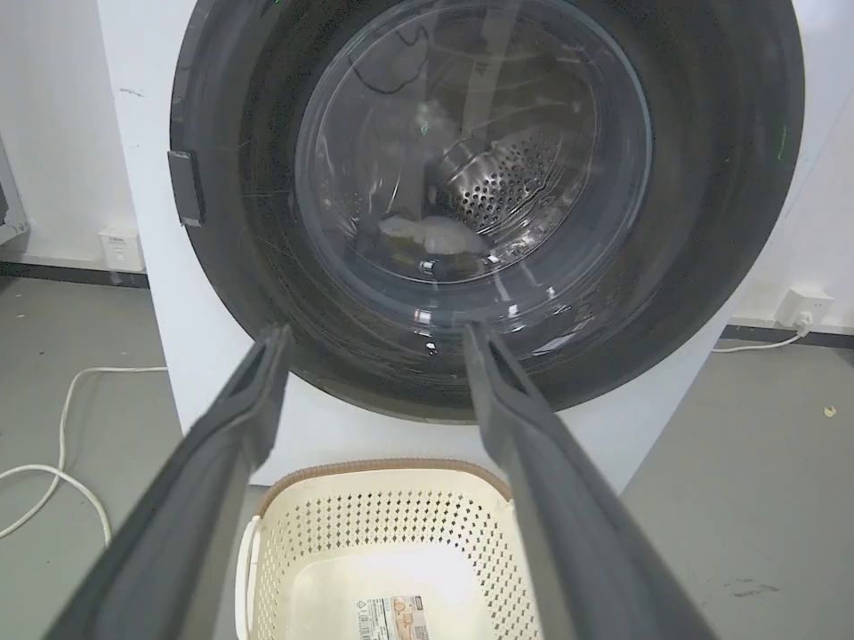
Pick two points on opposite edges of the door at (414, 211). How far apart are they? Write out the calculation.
Real size: about 48.7 cm
Endpoints: (177, 211), (779, 211)
Size in pixels = 779 - 177 = 602 px
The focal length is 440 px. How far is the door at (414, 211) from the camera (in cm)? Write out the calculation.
Depth = focal length * real size / size in pixels = 440 * 48.7 / 602 = 35.6 cm
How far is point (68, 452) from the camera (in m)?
0.681
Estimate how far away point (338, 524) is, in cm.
55.6
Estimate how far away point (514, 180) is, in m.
0.422
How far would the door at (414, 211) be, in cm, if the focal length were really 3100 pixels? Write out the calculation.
Depth = focal length * real size / size in pixels = 3100 * 48.7 / 602 = 250.8 cm
